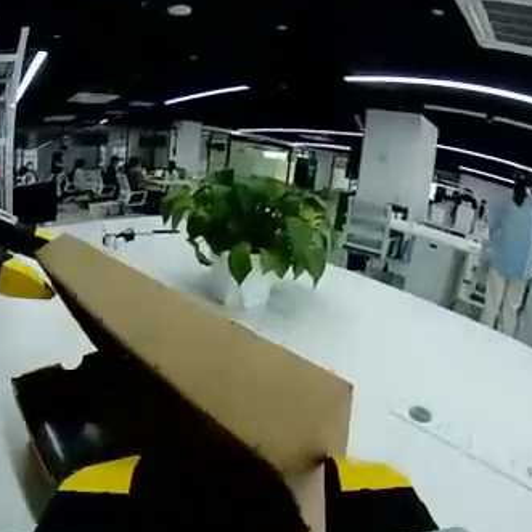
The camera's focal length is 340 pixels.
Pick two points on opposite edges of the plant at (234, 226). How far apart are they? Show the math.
True span ≈ 38.4 cm
Endpoints: (161, 212), (333, 245)
Span in pixels = √((333 - 161)² + (245 - 212)²) = 175 px
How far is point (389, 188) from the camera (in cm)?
482.2
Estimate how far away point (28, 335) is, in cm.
55.0
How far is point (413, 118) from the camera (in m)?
4.19
